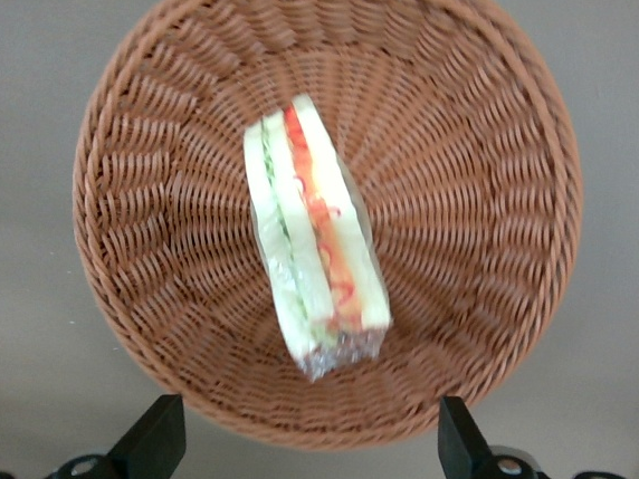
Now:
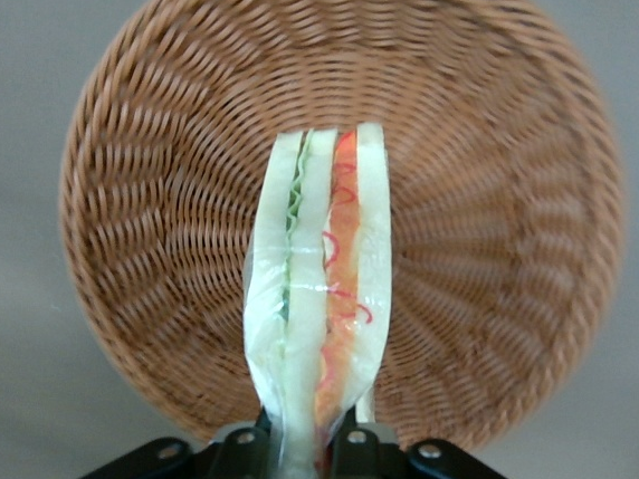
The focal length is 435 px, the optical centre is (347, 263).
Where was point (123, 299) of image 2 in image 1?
[137, 297]
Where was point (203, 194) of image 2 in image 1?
[202, 193]
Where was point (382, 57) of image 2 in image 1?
[348, 52]
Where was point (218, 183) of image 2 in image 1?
[214, 181]
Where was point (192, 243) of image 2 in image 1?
[196, 241]
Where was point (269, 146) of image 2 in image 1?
hidden
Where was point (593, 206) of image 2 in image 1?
[550, 151]
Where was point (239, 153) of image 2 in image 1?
[230, 151]
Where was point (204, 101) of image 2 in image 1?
[195, 108]
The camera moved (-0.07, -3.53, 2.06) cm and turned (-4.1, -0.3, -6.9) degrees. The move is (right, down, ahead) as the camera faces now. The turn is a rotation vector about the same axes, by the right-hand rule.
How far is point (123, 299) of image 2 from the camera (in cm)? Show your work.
Match in image 1: (137, 297)
Lens distortion: small
Corrected for the turn = (137, 297) rotated by (4.1, 0.3, 6.9) degrees = (139, 241)
Parallax in y = 241 - 299 = -58 px
Pixels from centre = 241 - 263 = -22 px
Depth = (focal length * move down - pixels from centre * move ahead) / parallax = (435 * (-3.53) - (-22) * 2.06) / (-58) = (-1535.55 - (-45.32)) / (-58) = -1490.23 / (-58) = 25.7 cm
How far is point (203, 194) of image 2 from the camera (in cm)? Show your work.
Match in image 1: (202, 193)
Lens distortion: small
Corrected for the turn = (202, 193) rotated by (4.1, 0.3, 6.9) degrees = (214, 144)
Parallax in y = 144 - 194 = -50 px
Pixels from centre = 144 - 263 = -119 px
Depth = (focal length * move down - pixels from centre * move ahead) / parallax = (435 * (-3.53) - (-119) * 2.06) / (-50) = (-1535.55 - (-245.14)) / (-50) = -1290.41 / (-50) = 25.8 cm
